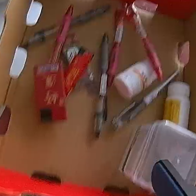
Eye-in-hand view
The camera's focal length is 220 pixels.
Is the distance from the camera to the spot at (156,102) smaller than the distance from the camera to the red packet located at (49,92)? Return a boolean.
false
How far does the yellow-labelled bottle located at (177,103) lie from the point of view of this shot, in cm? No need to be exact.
27 centimetres
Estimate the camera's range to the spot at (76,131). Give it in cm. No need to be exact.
27 centimetres
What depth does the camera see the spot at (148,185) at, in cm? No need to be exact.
21 centimetres
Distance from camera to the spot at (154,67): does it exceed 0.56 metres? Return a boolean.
false
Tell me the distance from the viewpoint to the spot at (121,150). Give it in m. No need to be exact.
0.27 metres
